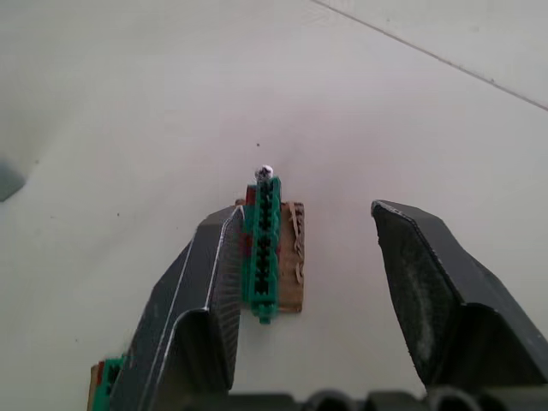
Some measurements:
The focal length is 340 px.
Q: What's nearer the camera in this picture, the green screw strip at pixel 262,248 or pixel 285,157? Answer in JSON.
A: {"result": "green screw strip at pixel 262,248"}
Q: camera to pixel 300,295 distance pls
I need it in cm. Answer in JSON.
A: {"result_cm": 11.6}
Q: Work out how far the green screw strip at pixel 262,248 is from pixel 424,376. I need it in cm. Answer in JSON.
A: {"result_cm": 6.5}
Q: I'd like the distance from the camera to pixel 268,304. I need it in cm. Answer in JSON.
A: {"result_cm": 11.0}
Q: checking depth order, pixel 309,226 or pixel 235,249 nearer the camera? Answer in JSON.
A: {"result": "pixel 235,249"}
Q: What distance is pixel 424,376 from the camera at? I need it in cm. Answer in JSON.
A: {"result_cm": 6.7}
